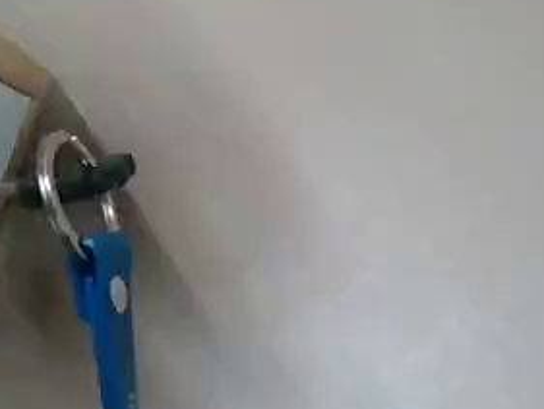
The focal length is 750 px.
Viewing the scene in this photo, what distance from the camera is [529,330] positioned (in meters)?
0.31

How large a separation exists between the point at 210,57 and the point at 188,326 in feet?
0.35

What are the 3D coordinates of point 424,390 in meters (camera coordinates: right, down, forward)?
(0.062, 0.076, 0.308)

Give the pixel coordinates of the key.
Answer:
(107, 342)

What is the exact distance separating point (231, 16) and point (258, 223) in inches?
3.19

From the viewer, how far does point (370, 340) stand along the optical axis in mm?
306

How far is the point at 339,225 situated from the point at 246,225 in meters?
0.04

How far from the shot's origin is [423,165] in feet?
1.01

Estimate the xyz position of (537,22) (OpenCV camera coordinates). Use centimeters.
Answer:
(9.9, -6.8, 30.9)

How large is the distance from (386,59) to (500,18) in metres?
0.04

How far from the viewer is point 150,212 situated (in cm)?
29.9

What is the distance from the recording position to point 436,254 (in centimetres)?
30.7

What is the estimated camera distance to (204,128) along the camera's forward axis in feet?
0.98

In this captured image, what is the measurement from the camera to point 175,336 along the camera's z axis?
0.30 meters

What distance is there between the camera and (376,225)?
1.003ft
